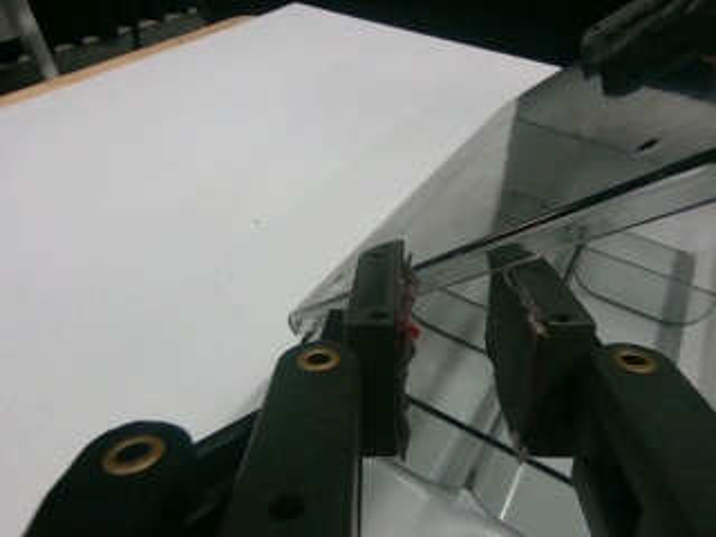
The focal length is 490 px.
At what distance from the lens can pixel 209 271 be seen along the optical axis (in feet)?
0.785

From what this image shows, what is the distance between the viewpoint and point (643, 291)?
0.222 metres

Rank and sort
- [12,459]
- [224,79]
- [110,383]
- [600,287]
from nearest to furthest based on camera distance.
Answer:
[12,459] < [110,383] < [600,287] < [224,79]

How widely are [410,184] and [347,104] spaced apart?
0.116 m

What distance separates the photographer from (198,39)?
1.595 feet

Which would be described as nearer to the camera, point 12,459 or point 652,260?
point 12,459

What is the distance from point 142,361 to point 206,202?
108 mm

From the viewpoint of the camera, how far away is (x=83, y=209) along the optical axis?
0.278 metres

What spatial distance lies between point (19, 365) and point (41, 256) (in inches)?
2.67

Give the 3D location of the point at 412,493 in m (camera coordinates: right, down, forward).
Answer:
(0.018, 0.075, 0.159)

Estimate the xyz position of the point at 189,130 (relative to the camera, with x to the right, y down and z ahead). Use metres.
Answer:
(-0.113, -0.093, 0.341)

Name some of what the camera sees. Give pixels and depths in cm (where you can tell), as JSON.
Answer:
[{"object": "lid", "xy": [580, 157]}, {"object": "tray", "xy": [647, 294], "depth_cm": 22.1}]

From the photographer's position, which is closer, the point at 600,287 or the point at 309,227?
the point at 600,287

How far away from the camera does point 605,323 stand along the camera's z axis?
0.209 m

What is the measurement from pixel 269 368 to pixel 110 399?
0.192 feet

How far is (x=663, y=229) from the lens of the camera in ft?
0.840

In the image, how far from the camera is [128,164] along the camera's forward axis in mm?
310

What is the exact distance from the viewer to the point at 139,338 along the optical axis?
211 millimetres
